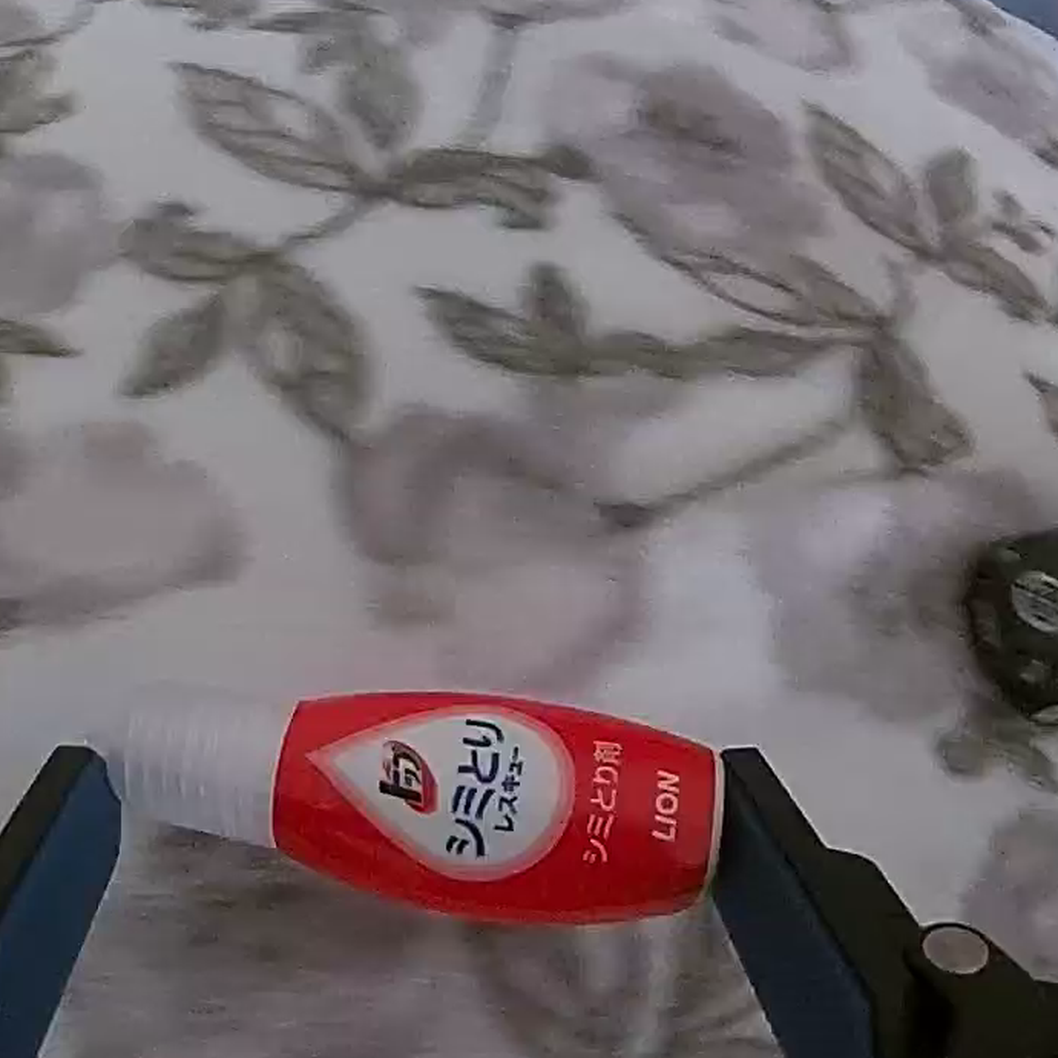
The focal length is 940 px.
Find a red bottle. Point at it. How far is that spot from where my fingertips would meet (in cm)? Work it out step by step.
Where the fingertips would meet: pixel (397, 760), depth ≈ 13.1 cm
Red bottle: pixel (451, 821), depth ≈ 10.1 cm
Forward = object depth - fingertip depth = 10.1 - 13.1 = -3.0 cm
Right of the fingertips ≈ 0.6 cm
Down from the fingertips ≈ -0.1 cm
Straight-line distance = √(forward² + right² + down²) = √((-3.0)² + 0.6² + (-0.1)²) = 3.1 cm
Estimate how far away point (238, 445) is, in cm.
16.2
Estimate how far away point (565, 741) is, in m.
0.106
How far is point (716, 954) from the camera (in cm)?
13.0
